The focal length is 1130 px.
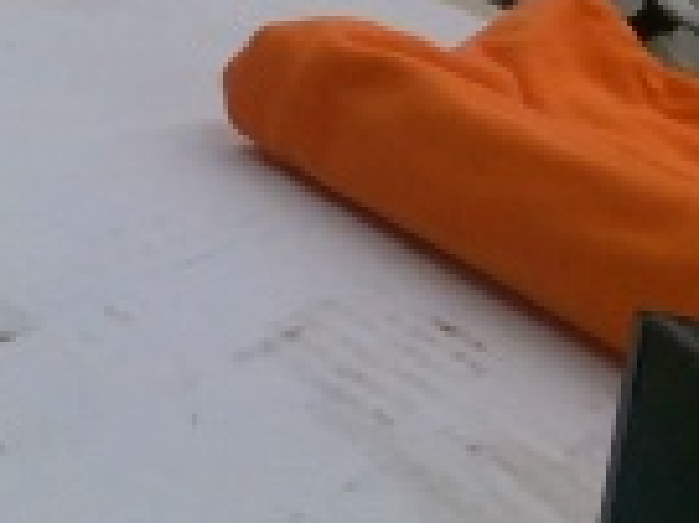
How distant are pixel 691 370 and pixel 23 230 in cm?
23.2

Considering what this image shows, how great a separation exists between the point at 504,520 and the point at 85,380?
0.097 m

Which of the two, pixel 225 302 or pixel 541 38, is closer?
pixel 225 302

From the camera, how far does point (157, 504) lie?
8.66 inches

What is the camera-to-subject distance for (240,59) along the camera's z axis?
1.265 feet

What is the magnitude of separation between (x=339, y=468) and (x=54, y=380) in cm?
6.7

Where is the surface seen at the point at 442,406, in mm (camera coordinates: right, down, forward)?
(22, 36, 285)

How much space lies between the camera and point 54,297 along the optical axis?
277 millimetres

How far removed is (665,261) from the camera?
321mm

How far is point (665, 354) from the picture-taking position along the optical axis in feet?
0.356

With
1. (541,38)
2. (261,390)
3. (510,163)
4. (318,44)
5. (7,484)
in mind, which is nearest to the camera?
(7,484)

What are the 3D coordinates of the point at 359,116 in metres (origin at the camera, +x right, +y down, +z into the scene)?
(0.002, -0.045, 0.365)

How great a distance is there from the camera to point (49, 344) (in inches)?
10.16

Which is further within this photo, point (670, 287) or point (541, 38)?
point (541, 38)

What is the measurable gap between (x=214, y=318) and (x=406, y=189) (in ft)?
0.298

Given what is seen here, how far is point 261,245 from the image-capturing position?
0.335m

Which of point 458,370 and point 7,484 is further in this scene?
point 458,370

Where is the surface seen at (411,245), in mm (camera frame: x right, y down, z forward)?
(18, -4, 363)

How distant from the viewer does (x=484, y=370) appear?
306 millimetres

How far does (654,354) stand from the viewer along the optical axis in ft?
0.367

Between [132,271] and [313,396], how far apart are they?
0.063 meters

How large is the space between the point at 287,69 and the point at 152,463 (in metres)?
0.179

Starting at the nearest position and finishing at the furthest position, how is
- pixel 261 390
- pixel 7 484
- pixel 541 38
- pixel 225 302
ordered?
pixel 7 484 → pixel 261 390 → pixel 225 302 → pixel 541 38
